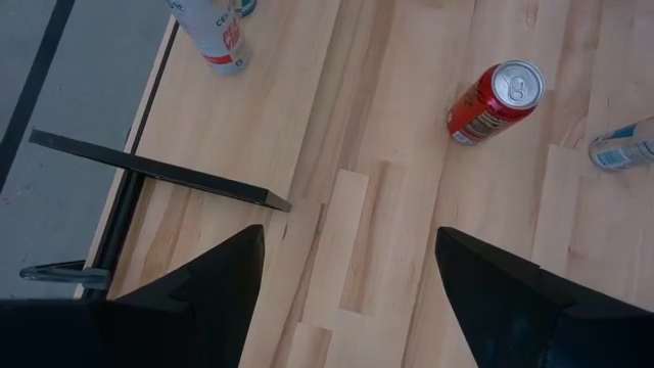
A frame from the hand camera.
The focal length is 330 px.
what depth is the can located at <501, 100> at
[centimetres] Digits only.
33.5
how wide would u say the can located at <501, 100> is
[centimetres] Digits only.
6.1
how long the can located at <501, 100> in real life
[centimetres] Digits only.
12.1
